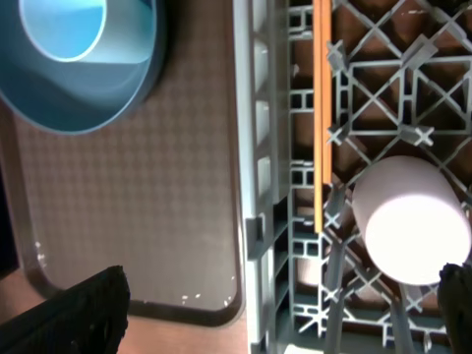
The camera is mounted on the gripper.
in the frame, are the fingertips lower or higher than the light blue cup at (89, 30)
lower
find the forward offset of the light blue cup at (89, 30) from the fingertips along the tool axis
0.202 m
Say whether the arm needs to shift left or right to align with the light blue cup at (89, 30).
left
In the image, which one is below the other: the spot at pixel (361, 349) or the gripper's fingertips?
the spot at pixel (361, 349)
